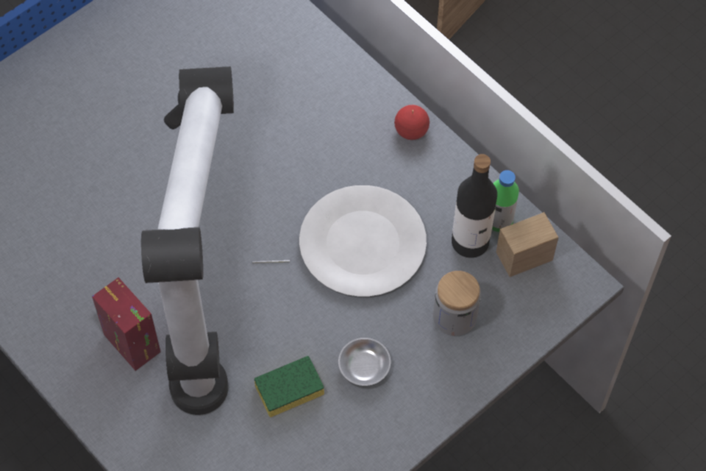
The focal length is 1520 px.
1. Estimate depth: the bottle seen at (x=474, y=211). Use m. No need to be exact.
about 2.9 meters
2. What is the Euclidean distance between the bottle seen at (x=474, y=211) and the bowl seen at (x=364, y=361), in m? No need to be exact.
about 0.4 meters
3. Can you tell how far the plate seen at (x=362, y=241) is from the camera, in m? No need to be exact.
about 3.0 meters
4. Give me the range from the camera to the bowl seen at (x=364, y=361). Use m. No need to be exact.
about 2.9 meters
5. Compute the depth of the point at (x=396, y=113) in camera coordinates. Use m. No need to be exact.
about 3.2 meters
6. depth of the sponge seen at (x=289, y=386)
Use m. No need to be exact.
about 2.9 meters
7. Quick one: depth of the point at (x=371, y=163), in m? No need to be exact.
about 3.1 meters
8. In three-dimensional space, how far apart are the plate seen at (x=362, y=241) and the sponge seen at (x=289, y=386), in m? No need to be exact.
about 0.4 meters
